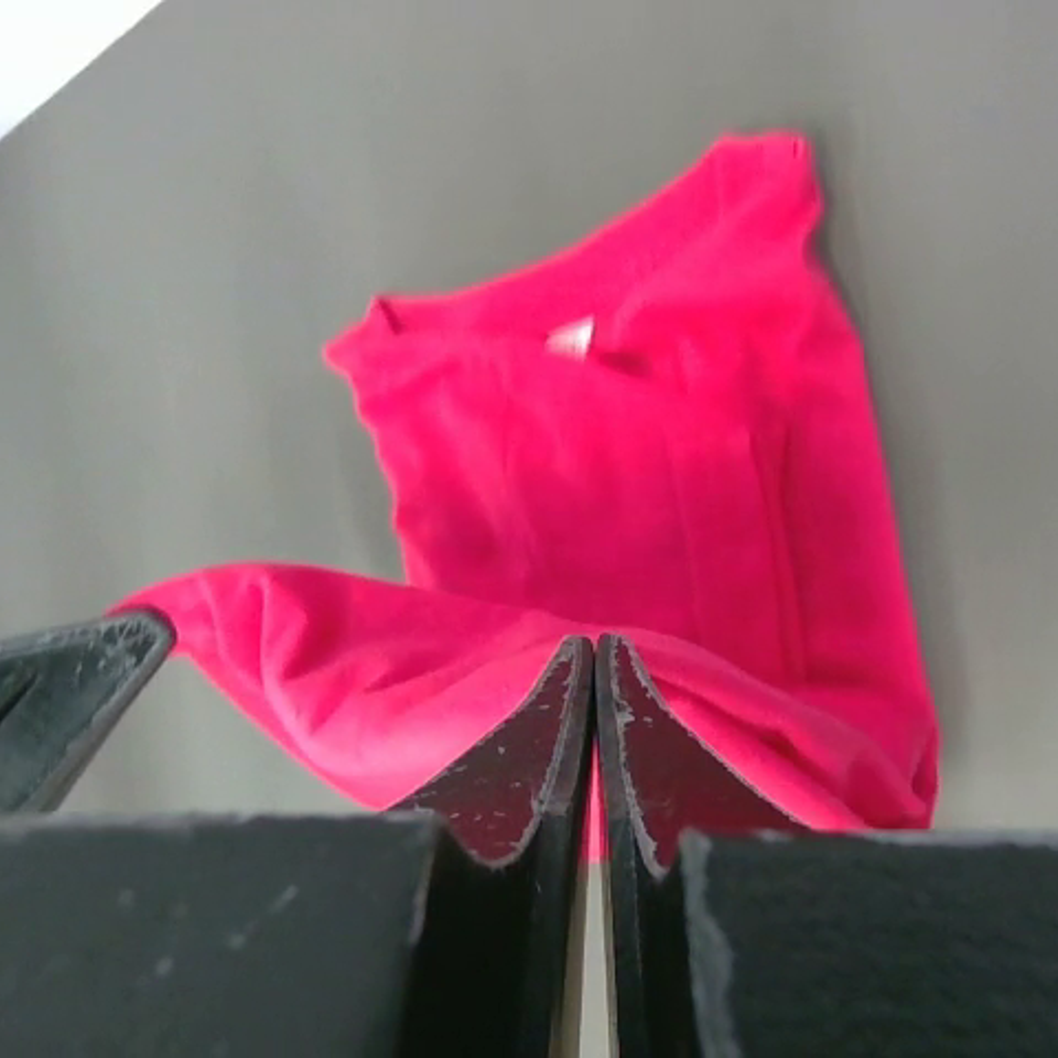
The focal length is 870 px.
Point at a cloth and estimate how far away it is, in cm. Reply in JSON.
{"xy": [624, 430], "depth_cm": 31.8}
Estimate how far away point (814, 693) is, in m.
0.29
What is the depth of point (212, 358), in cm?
44.8
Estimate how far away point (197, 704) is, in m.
0.48
